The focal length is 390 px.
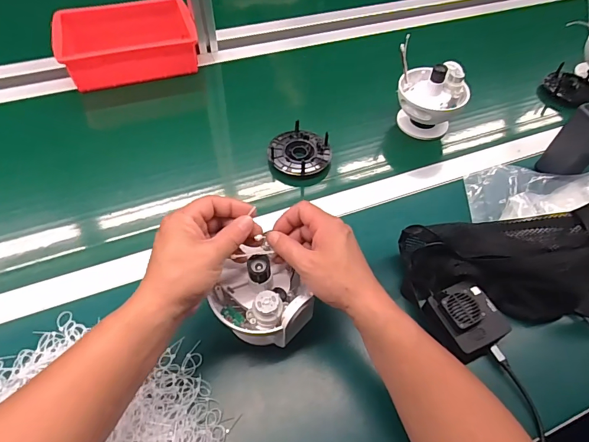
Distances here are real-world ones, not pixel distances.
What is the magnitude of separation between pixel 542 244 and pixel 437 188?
184mm

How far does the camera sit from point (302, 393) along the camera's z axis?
0.430m

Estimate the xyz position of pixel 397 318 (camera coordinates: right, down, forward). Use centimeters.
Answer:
(9.4, 8.9, 35.2)

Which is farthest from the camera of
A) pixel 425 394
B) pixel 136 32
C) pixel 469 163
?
pixel 136 32

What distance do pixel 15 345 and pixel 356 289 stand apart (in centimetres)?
39.3

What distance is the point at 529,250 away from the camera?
0.447m

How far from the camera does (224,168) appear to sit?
1.030 meters

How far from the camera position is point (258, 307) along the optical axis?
1.285 ft

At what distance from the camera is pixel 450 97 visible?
25.03 inches

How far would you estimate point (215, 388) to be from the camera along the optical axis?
0.436 metres

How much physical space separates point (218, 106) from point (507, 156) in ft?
2.019

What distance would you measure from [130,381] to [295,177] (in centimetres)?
37.9

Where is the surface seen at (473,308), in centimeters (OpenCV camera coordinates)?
(20.7, 10.2, 44.5)

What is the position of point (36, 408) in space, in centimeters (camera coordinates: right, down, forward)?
(-18.1, 13.2, 28.1)

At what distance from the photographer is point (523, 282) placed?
1.529 feet

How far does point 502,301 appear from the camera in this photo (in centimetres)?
47.8

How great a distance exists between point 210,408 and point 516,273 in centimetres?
38.6

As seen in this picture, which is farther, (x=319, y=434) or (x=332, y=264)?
(x=319, y=434)

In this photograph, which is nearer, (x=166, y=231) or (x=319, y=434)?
(x=166, y=231)

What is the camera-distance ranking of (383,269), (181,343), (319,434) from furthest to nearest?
(383,269) > (181,343) > (319,434)

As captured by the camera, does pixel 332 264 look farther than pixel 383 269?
No

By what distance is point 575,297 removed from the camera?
1.561ft

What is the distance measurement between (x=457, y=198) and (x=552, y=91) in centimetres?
35.2
